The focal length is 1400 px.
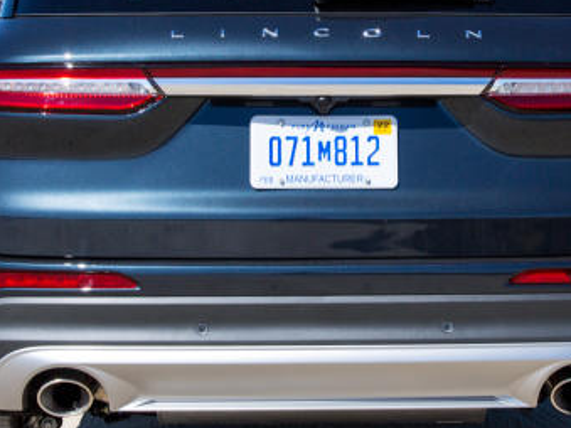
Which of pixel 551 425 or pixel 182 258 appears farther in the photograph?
pixel 551 425

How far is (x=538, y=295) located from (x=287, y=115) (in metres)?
0.73

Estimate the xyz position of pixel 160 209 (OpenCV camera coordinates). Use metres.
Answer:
(-0.29, -0.01, 3.28)

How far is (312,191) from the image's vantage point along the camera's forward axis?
3.28 metres

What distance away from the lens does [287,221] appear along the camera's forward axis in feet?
10.8

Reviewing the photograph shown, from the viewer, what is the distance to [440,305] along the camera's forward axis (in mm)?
3312

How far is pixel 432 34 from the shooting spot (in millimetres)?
3328

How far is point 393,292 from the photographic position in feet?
10.8

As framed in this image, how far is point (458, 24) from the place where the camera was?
3.37 meters

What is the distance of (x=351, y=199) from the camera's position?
10.8 ft

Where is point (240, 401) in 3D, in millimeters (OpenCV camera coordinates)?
(-107, 445, 3371)

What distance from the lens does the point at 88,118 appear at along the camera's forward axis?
3294 mm

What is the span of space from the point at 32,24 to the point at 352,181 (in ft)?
2.89

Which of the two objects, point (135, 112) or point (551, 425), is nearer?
point (135, 112)

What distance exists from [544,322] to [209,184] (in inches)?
33.7

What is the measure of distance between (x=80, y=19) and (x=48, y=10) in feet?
0.53

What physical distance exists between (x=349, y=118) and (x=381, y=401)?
685mm

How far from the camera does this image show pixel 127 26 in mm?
3345

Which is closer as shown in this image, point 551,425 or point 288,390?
point 288,390

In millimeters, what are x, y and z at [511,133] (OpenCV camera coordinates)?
(535, -190, 3311)

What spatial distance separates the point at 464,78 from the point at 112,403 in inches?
44.9
